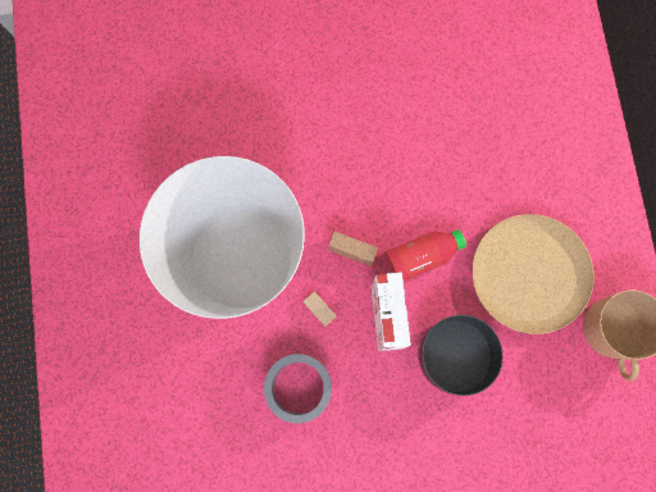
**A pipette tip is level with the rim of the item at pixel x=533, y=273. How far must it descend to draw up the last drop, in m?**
~0.02 meters

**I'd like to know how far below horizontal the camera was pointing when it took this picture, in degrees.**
~80 degrees

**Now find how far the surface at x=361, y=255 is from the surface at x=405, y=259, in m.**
~0.07 meters

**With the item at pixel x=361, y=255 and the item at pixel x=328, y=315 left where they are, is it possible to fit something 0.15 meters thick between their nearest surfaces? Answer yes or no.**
No

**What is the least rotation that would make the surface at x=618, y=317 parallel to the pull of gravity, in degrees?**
~90 degrees

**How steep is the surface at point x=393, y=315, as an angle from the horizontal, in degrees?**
~0 degrees

